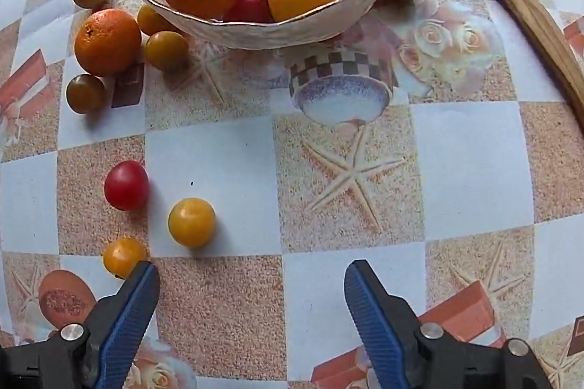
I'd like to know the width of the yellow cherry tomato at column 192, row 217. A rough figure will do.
20 mm.
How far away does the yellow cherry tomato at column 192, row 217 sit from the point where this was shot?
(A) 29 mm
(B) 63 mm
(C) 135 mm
C
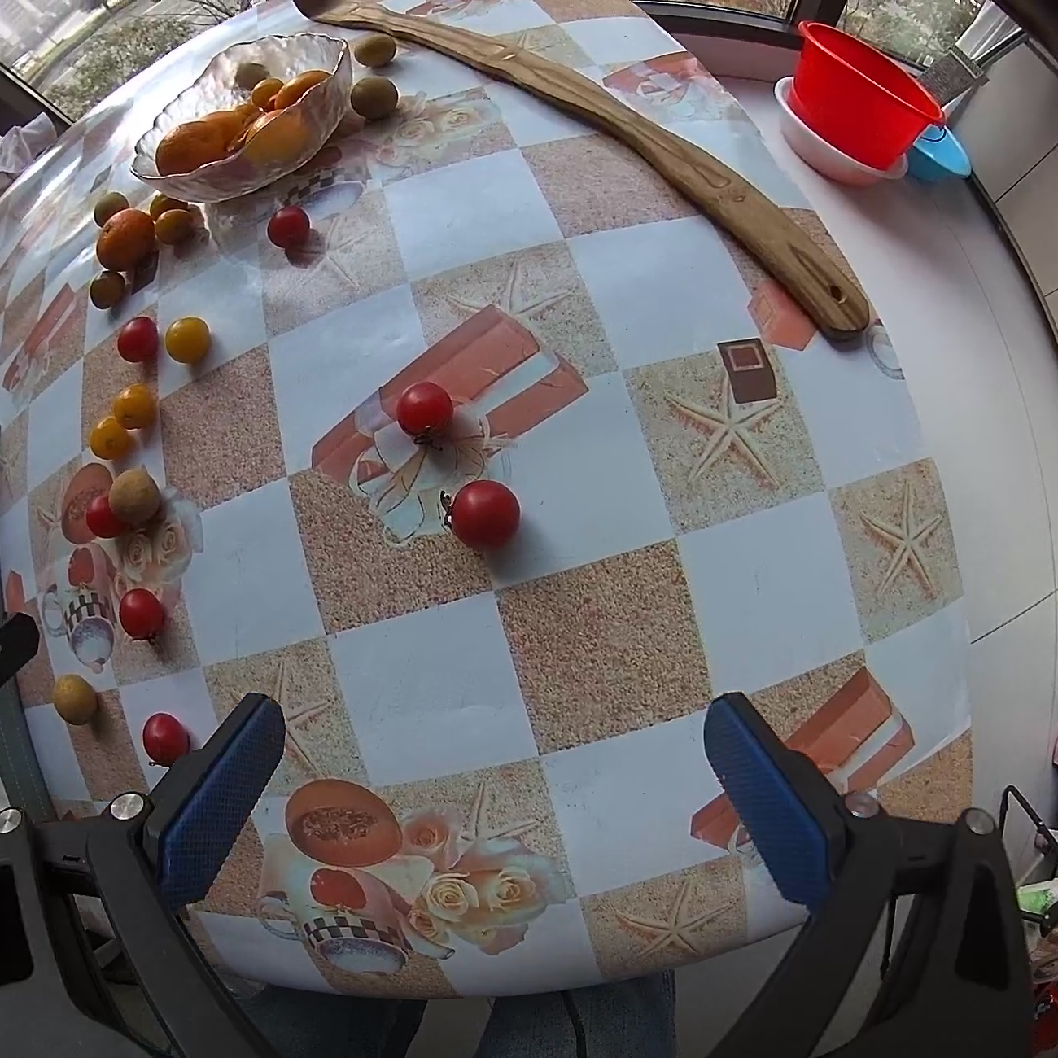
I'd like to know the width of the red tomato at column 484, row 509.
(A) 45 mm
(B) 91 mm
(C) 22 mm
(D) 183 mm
C
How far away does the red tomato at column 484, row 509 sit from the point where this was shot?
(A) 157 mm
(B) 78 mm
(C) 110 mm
A
